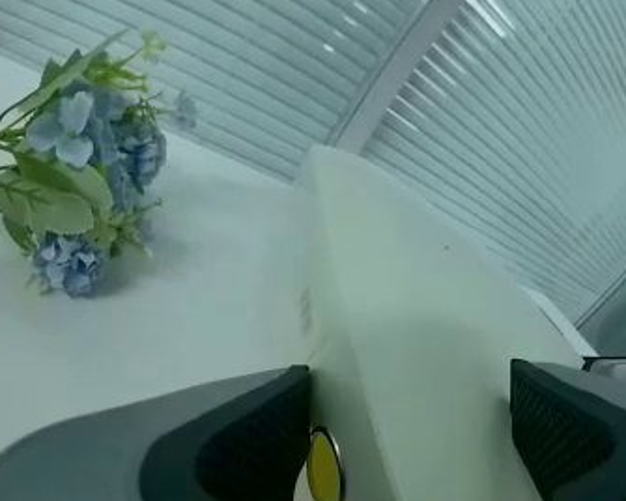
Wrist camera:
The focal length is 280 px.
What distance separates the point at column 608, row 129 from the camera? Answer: 33.2 centimetres
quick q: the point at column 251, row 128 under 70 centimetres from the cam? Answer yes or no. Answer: yes
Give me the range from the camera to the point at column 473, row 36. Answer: 27.4 centimetres
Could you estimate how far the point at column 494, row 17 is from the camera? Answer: 25.4 centimetres
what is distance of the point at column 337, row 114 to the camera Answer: 34.6 centimetres
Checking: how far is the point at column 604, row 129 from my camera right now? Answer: 33.4 centimetres
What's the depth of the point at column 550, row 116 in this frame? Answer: 33.3 centimetres
